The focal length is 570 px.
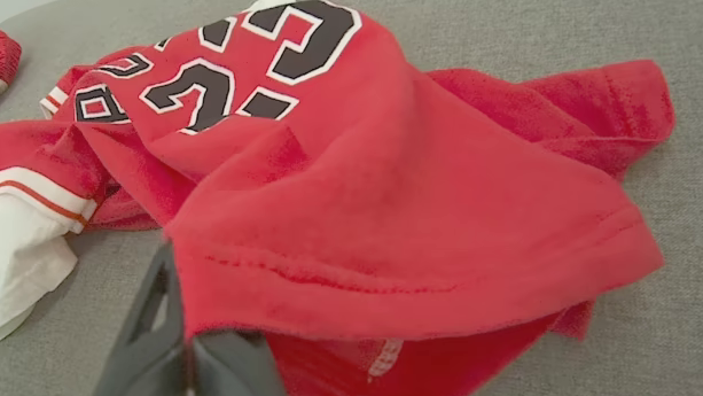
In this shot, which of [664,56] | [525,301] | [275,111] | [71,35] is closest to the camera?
[525,301]

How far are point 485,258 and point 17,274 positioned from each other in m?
0.245

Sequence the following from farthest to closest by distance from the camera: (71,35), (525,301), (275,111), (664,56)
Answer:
(71,35) > (664,56) > (275,111) > (525,301)

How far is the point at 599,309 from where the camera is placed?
8.32 inches

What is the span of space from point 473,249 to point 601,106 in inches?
4.57

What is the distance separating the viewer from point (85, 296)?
280mm

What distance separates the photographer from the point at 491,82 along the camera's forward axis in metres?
0.249

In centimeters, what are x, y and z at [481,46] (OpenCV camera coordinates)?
(6.1, -7.3, 30.3)

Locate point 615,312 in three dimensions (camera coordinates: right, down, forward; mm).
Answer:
(87, 39, 209)

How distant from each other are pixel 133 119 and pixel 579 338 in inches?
7.88

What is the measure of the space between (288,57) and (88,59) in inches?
10.58

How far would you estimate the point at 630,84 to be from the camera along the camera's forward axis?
240 mm

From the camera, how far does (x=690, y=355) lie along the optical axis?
0.644 feet

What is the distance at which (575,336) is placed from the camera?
207mm

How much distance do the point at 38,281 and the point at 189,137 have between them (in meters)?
0.133

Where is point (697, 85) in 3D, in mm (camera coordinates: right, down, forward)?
(131, -42, 254)

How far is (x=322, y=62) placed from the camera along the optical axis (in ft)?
0.786

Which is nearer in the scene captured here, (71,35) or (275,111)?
(275,111)

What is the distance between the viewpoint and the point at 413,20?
0.332 meters

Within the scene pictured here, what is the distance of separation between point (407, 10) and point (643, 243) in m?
0.210

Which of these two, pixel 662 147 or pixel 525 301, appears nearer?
pixel 525 301

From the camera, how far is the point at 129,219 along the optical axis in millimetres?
285

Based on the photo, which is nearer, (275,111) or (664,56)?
(275,111)
